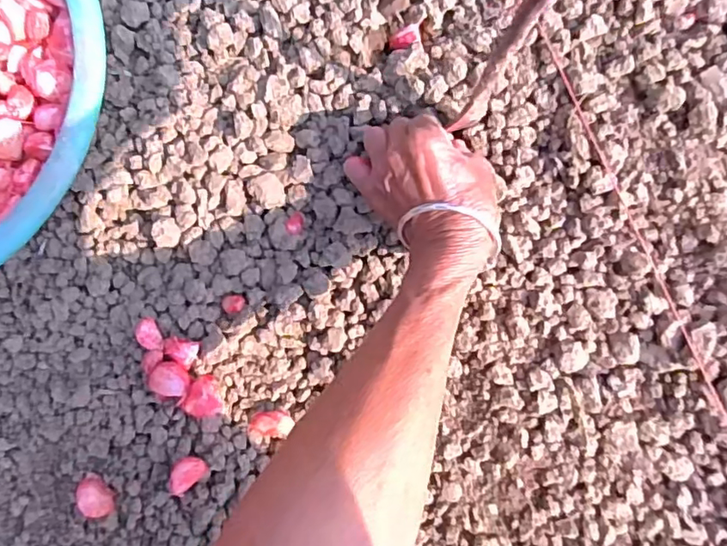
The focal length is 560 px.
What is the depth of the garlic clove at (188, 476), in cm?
42.7
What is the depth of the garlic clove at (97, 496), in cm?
43.6
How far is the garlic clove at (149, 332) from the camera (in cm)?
44.4
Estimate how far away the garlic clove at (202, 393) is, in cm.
43.2
